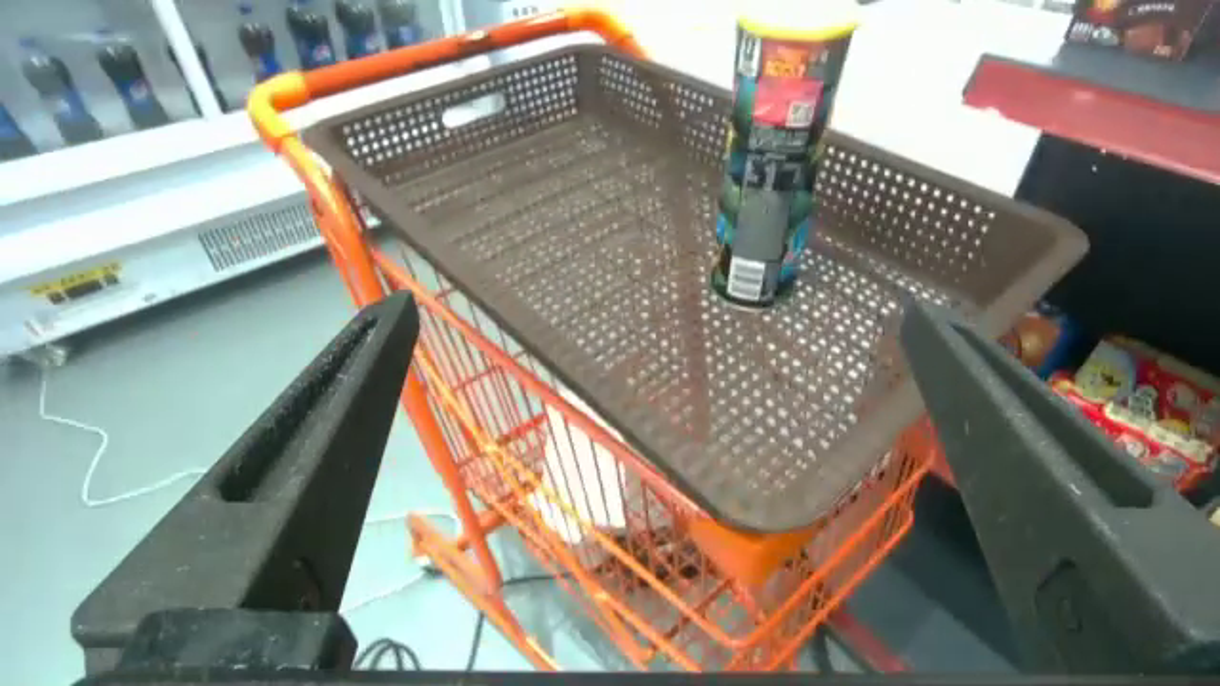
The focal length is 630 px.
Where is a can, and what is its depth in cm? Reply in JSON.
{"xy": [790, 56], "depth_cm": 36.4}
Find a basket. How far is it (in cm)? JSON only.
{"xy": [603, 159], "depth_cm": 66.0}
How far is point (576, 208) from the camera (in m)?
0.605
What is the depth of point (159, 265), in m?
1.464
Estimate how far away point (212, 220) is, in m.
1.446
